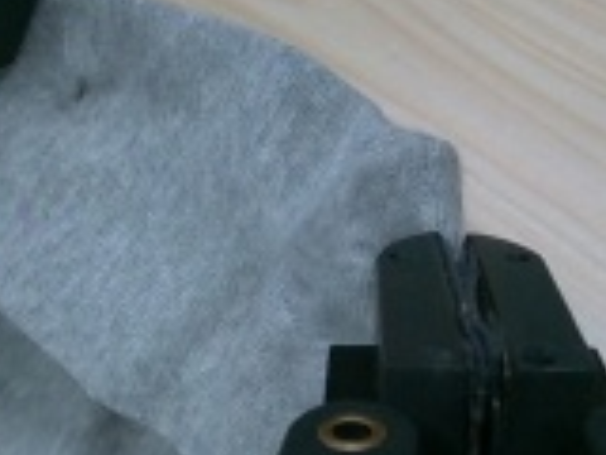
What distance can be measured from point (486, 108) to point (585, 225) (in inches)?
1.88

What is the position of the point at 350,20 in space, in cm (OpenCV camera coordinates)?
(1.6, -6.6, 26.4)

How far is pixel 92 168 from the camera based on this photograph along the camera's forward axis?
0.172m

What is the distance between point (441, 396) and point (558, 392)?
0.035ft

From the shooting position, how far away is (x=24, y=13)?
0.172 meters

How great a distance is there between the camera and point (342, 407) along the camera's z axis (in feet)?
0.238

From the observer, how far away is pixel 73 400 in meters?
0.201

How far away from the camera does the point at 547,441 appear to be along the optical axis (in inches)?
2.90

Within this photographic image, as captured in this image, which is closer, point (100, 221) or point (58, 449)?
point (100, 221)

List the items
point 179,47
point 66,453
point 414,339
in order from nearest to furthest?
point 414,339 → point 179,47 → point 66,453

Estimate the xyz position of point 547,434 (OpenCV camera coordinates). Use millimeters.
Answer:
(23, 19, 74)

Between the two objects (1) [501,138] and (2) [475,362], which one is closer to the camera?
(2) [475,362]

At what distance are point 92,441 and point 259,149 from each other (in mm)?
91

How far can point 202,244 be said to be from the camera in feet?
0.519

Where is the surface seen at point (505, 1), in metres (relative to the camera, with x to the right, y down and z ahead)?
(0.064, -0.071, 0.255)

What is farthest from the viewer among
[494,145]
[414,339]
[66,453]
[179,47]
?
[494,145]

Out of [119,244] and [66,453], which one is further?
[66,453]

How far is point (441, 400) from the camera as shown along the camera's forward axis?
0.076 m

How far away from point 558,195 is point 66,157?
121mm

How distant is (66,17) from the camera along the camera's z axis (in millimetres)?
173

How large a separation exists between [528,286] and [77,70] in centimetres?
11.6

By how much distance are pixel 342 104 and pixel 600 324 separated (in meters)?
0.092

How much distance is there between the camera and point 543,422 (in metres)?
0.074
